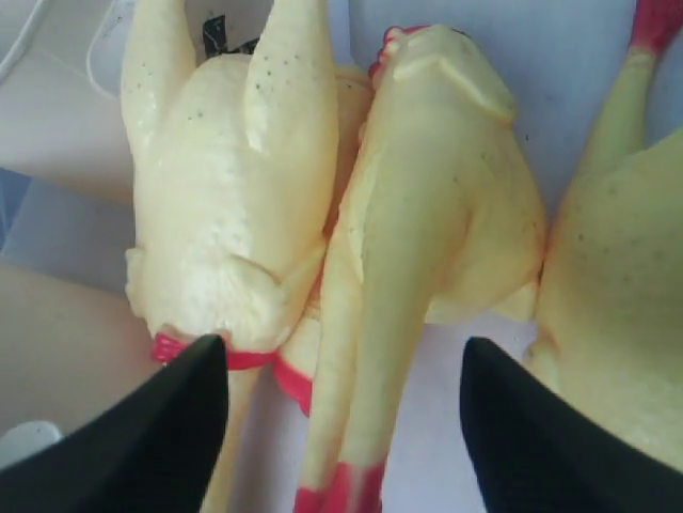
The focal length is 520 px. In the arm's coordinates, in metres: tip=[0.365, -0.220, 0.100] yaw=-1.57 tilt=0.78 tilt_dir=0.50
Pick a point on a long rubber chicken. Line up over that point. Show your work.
Long rubber chicken: at (438, 241)
Going straight down, the gripper lands at: (378, 375)
Error right in the picture ~ 0.014 m
Error up in the picture ~ 0.040 m
Picture right, in the arm's axes = (cos(yaw), sin(yaw)) = (cos(-1.57), sin(-1.57)) = (0.001, -1.000)
Picture up, in the arm's axes = (-sin(yaw), cos(yaw)) = (1.000, 0.001)
Move = error right * picture right + error up * picture up = 0.014 * (0.001, -1.000) + 0.040 * (1.000, 0.001) = (0.040, -0.014) m
New position = tip + move = (0.365, -0.220) + (0.040, -0.014) = (0.405, -0.234) m
Length of the move = sqrt(0.040**2 + (-0.014)**2) = 0.042 m
Lined up to begin with (within 0.02 m)? 0.042 >= 0.02, so no
